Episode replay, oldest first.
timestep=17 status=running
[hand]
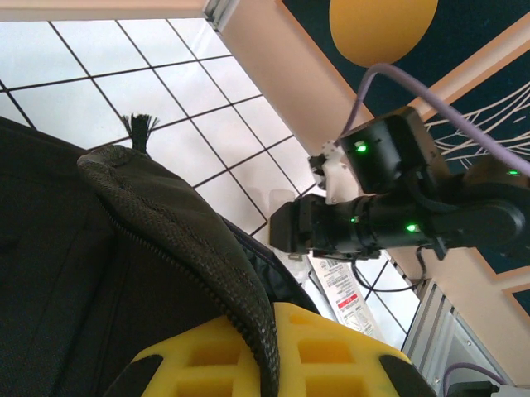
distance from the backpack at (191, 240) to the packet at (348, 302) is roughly 48 cm
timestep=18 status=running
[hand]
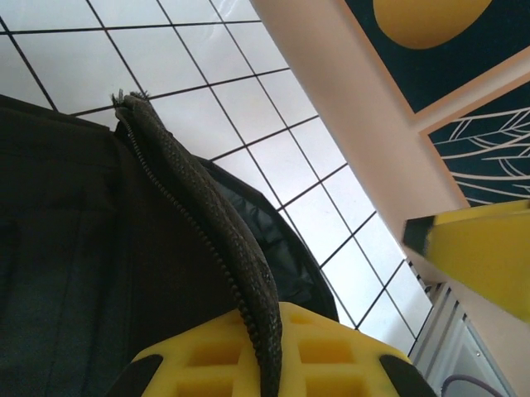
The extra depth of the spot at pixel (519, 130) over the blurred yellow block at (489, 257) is 38 cm.
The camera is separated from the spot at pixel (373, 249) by 55 cm.
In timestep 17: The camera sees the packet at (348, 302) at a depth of 50 cm.
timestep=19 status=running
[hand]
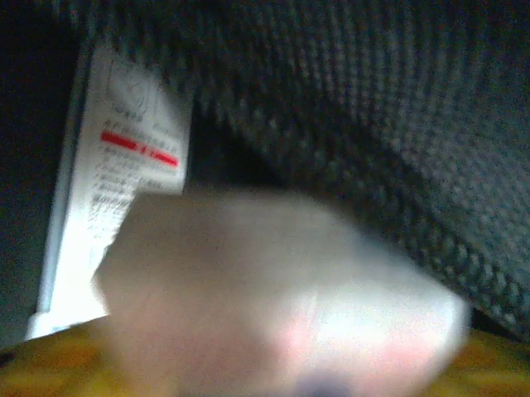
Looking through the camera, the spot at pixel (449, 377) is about 6 cm away.
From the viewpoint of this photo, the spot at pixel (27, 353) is 7 cm away.
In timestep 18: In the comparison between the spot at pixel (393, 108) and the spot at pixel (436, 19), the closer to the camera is the spot at pixel (436, 19).
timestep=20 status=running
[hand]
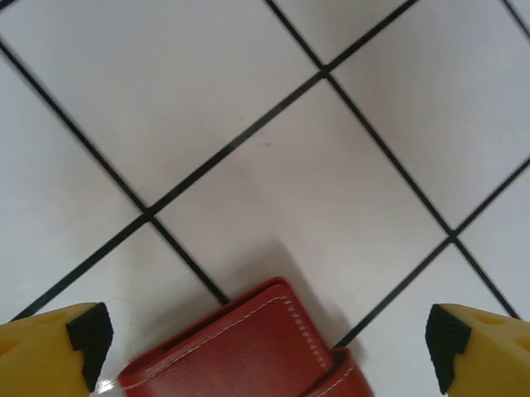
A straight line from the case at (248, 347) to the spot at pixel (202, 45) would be 13 cm long.
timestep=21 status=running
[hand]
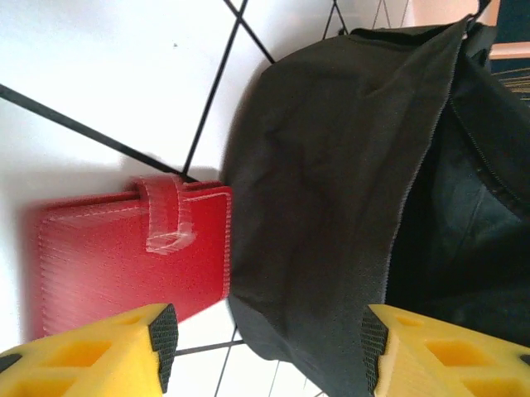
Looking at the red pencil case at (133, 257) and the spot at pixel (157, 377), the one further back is the red pencil case at (133, 257).
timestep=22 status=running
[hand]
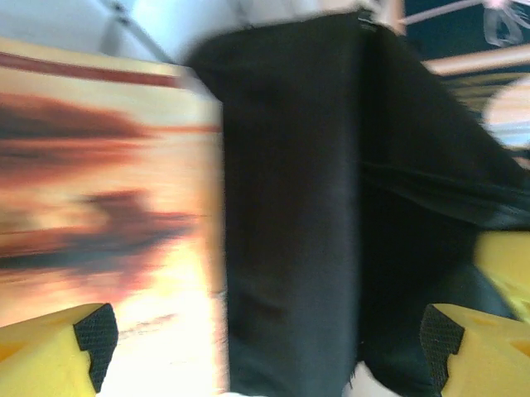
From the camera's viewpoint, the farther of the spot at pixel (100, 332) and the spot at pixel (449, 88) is the spot at pixel (449, 88).
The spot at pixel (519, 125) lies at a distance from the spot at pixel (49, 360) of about 97 cm.
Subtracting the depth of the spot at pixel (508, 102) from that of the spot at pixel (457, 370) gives -61 cm.
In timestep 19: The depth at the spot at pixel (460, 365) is 6 cm.
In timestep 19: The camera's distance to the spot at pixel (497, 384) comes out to 6 cm.
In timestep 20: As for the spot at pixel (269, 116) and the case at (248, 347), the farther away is the spot at pixel (269, 116).
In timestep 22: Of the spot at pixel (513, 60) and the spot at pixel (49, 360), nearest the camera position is the spot at pixel (49, 360).
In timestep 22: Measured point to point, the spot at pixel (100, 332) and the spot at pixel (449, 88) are 77 cm apart.
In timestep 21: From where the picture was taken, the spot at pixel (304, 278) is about 18 cm away.
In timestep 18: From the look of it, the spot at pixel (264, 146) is 48 cm from the camera.
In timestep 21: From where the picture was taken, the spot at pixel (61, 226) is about 12 cm away.
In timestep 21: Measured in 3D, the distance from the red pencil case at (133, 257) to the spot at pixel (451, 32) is 22 cm.
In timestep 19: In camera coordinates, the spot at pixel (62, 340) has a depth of 7 cm.
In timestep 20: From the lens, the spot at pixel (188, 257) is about 14 cm away.
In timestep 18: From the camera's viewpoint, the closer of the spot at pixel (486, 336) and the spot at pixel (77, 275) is the spot at pixel (77, 275).
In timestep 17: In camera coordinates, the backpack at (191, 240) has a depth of 7 cm.
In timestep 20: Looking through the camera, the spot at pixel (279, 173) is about 14 cm away.
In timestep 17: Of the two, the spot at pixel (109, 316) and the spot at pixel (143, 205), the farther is the spot at pixel (109, 316).
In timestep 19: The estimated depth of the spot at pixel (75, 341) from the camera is 7 cm.
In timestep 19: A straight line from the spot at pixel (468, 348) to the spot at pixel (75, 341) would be 9 cm long.
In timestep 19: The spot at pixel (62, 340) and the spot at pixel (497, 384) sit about 9 cm from each other.
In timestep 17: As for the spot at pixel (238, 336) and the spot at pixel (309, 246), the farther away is the spot at pixel (309, 246).
